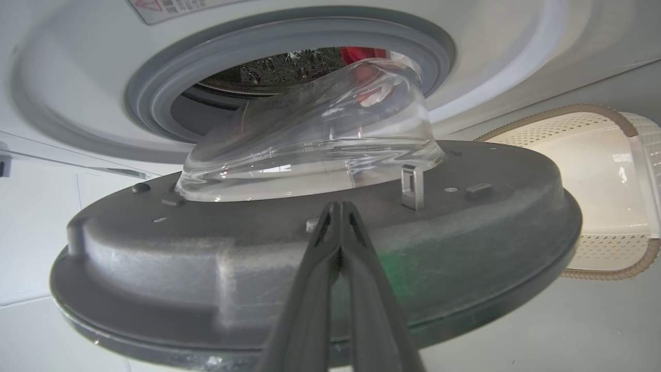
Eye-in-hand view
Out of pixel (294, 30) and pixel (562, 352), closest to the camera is pixel (294, 30).
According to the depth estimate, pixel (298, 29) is 14.9cm from the camera.
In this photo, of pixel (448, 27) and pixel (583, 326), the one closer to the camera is pixel (448, 27).
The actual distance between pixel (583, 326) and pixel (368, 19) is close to 54.1cm.
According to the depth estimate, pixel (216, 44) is 15.3cm from the camera.
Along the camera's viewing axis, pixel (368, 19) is 15.0cm out.
